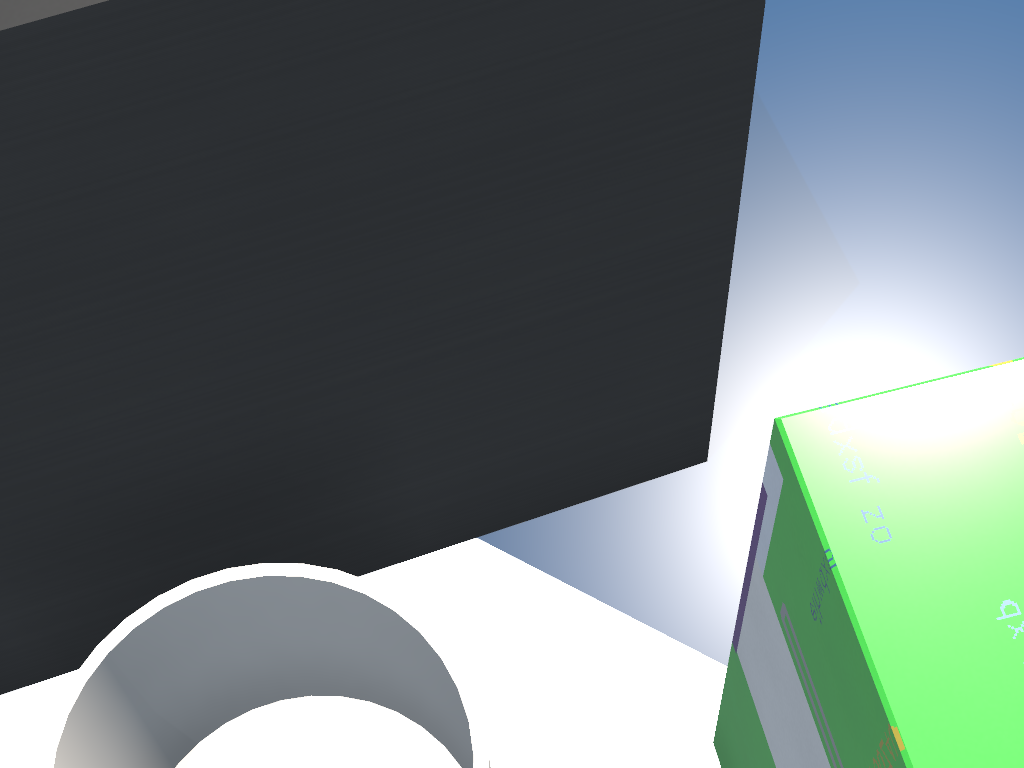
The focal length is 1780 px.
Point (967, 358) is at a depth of forty-eight centimetres.
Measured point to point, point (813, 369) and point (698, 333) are eight centimetres apart.
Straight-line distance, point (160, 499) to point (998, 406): nineteen centimetres.
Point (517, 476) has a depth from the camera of forty-four centimetres.
